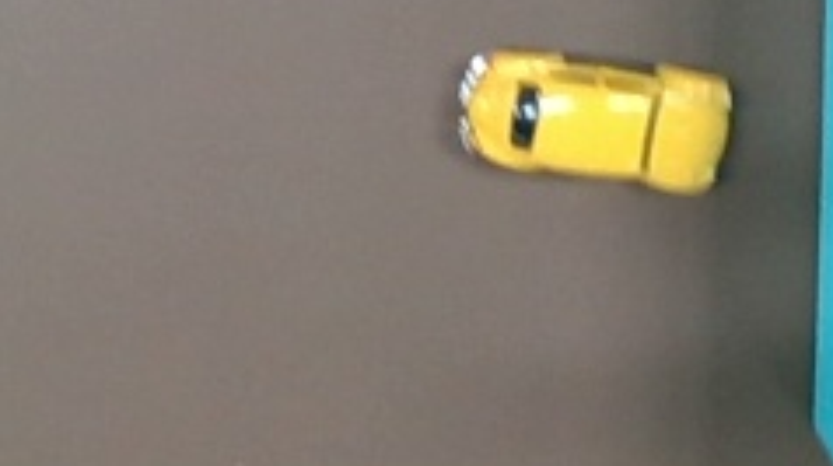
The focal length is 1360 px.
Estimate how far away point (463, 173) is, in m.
0.570
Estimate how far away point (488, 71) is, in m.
0.544
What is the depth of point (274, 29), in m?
0.552
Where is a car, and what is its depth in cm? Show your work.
Pixel: (600, 113)
Edges: (461, 98), (728, 137)
Apparent size = √((728 - 461)² + (137 - 98)²) = 270 px
Physical size ≈ 10.7 cm
Depth = focal length · physical size / apparent size = 1360 · 10.7 / 270 = 53.9 cm
